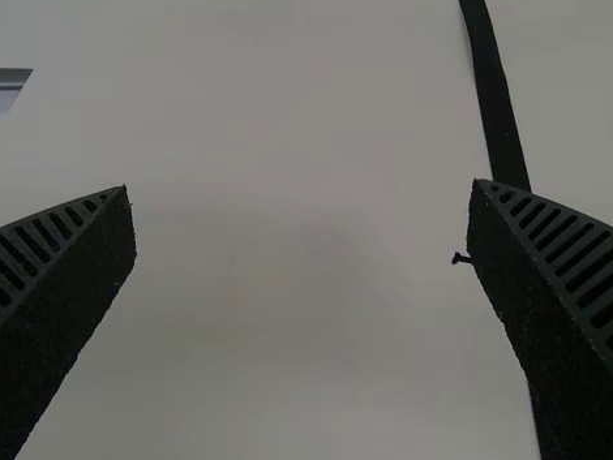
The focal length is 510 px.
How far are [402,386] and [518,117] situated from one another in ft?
0.714

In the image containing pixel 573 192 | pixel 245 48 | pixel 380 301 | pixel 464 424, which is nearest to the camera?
pixel 464 424

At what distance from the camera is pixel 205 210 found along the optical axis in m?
0.327

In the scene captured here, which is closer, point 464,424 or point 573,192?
point 464,424

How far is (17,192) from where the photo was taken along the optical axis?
34.2cm

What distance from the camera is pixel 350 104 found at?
1.231 ft

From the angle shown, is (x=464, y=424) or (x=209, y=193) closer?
(x=464, y=424)

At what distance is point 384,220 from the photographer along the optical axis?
31.7 cm

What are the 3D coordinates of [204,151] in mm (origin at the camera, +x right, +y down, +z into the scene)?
(-70, -54, 354)

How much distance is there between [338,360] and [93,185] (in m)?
0.198

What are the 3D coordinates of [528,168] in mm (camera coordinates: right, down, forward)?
(150, -41, 336)

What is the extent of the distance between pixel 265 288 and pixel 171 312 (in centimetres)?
5.3

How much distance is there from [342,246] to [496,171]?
0.393 ft

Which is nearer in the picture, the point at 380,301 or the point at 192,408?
the point at 192,408

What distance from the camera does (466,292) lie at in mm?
289

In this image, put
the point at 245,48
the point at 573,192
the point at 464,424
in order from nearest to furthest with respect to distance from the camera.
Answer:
the point at 464,424 → the point at 573,192 → the point at 245,48

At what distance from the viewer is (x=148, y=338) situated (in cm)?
28.1

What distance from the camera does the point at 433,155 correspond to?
0.346 metres

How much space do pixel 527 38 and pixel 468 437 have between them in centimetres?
32.8

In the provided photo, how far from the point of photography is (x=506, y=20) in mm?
427

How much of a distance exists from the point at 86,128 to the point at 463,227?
272 millimetres

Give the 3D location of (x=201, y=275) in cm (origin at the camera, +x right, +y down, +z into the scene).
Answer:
(-6.0, 2.6, 30.1)

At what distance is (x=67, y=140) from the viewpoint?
14.42 inches
